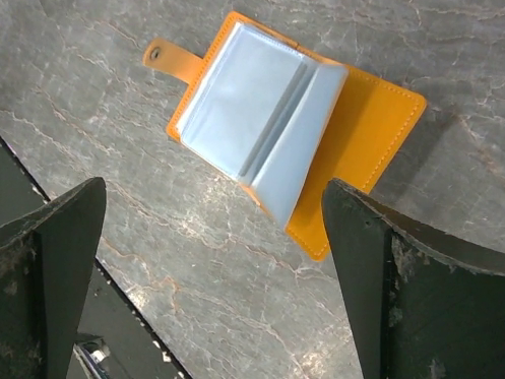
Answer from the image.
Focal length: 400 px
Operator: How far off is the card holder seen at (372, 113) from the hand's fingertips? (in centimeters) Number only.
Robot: 11.4
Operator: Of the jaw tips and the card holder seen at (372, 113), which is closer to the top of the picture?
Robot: the card holder seen at (372, 113)
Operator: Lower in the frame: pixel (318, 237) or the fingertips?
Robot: pixel (318, 237)
